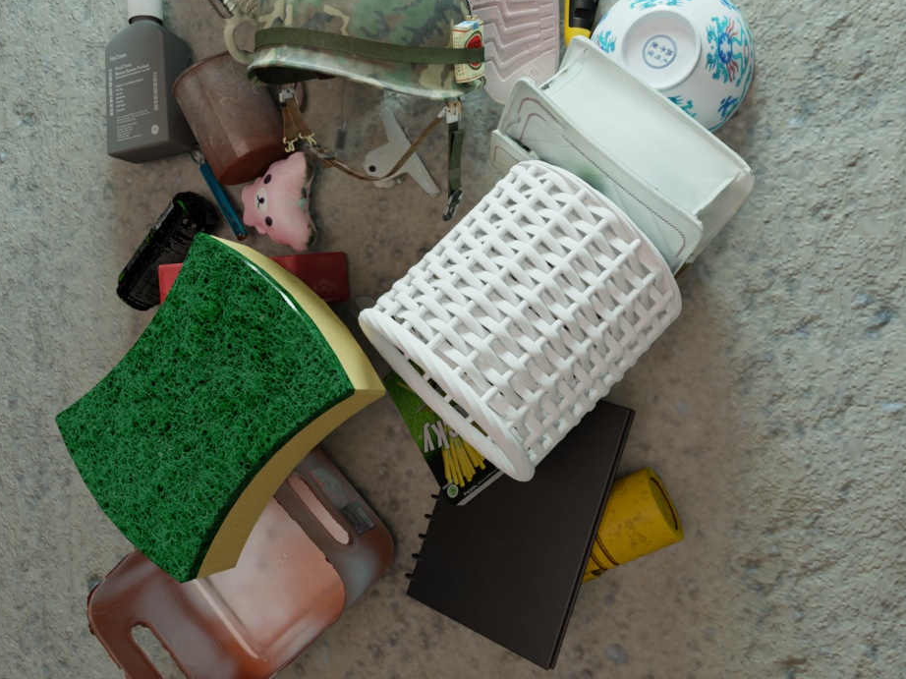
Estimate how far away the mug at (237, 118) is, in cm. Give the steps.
Opposite edges: (204, 58), (262, 176)
Physical span parallel to the image plane ~ 13.1 cm
Span in the image = sqrt((262 - 204)**2 + (176 - 58)**2) = 131 px
Focal length ~ 900 px
Depth = focal length * physical span / span in the image = 900 * 13.1 / 131 = 90.0 cm
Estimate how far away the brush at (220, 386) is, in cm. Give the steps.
Opposite edges: (312, 290), (111, 522)
Physical span parallel to the image plane ~ 26.4 cm
Span in the image = sqrt((312 - 111)**2 + (522 - 290)**2) = 307 px
Depth = focal length * physical span / span in the image = 900 * 26.4 / 307 = 77.4 cm
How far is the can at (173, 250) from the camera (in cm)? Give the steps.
Opposite edges: (206, 198), (126, 304)
Physical span parallel to the image plane ~ 14.3 cm
Span in the image = sqrt((206 - 126)**2 + (304 - 198)**2) = 133 px
Depth = focal length * physical span / span in the image = 900 * 14.3 / 133 = 96.8 cm
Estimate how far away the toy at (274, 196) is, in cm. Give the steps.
Opposite edges: (299, 151), (298, 253)
Physical span parallel to the image plane ~ 10.4 cm
Span in the image = sqrt((299 - 298)**2 + (253 - 151)**2) = 102 px
Depth = focal length * physical span / span in the image = 900 * 10.4 / 102 = 91.8 cm
